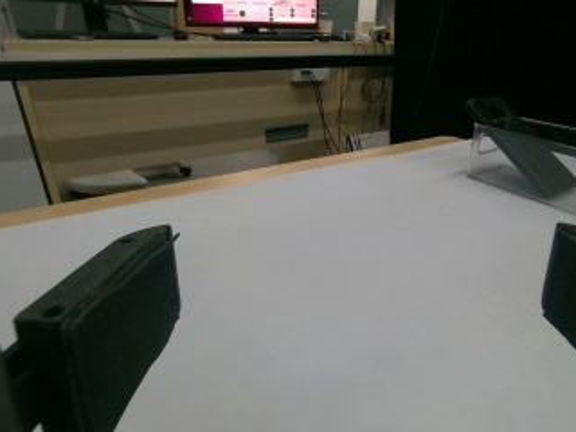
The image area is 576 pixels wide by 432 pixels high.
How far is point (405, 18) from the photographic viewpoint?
1.47 metres

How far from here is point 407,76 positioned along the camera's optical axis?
1.54 m

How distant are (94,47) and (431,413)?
4.546 feet

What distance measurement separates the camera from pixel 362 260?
0.34 m

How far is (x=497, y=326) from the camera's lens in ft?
0.84

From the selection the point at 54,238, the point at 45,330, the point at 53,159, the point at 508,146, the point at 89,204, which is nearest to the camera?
the point at 45,330

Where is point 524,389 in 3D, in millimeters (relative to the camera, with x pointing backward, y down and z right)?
(-209, 98, 134)

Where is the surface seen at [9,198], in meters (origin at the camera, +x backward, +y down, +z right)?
(-1.295, -0.054, -0.873)

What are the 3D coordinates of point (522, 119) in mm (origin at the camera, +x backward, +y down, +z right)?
(-507, -131, 320)

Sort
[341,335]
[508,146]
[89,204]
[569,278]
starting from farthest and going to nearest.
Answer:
[89,204], [508,146], [341,335], [569,278]

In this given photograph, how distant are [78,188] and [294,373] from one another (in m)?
1.99

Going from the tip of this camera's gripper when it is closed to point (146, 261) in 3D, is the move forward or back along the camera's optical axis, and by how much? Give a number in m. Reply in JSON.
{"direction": "back", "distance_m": 0.035}

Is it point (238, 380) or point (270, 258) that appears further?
point (270, 258)

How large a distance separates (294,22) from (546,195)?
168.3cm

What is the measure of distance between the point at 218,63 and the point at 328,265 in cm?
97.3

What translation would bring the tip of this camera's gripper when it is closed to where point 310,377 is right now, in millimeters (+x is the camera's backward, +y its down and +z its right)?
(-112, 85, -5)

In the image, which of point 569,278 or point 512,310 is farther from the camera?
point 512,310

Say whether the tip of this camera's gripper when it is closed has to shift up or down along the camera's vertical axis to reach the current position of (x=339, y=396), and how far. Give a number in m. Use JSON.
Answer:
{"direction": "down", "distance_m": 0.091}

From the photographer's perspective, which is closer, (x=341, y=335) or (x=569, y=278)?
(x=569, y=278)

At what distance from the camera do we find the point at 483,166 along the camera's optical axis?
0.50 metres

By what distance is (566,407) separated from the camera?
0.649 feet

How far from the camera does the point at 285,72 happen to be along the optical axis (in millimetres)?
1581

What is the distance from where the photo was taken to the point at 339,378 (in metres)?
0.22

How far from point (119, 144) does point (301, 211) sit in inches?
46.52

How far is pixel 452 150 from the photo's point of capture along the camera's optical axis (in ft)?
2.10

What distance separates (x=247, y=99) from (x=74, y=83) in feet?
1.92

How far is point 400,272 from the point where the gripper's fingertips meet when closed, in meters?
0.22
